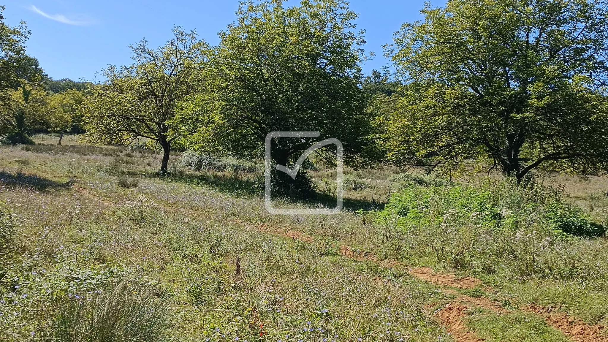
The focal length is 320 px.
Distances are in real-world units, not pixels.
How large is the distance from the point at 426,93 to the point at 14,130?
2966cm

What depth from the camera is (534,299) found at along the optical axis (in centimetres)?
495

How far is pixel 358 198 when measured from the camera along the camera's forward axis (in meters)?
17.8

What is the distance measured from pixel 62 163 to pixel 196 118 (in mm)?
9357

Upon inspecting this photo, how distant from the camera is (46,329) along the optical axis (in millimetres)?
3102

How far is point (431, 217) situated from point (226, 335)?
24.7ft

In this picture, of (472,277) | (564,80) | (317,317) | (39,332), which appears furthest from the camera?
(564,80)

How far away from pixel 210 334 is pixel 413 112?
49.2 feet

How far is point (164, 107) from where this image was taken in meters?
22.8

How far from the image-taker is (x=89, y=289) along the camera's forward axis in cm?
395

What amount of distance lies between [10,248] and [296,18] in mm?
15439

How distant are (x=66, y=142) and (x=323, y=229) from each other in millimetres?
50984

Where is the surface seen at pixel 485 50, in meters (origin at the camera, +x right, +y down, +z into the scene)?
(7.87, -5.22, 13.72)

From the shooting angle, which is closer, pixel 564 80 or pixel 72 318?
pixel 72 318

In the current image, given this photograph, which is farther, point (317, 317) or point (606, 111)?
point (606, 111)

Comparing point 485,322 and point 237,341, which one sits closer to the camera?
point 237,341

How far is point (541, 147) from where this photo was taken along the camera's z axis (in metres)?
15.1

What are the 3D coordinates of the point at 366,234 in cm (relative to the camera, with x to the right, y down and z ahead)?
(169, 173, 858)

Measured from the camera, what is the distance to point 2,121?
18.7 meters

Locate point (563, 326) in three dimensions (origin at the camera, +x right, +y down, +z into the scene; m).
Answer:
(3.52, 2.11, 4.30)

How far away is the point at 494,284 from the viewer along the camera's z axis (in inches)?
223

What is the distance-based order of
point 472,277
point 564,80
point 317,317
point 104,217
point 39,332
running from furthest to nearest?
1. point 564,80
2. point 104,217
3. point 472,277
4. point 317,317
5. point 39,332

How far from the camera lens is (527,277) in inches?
226
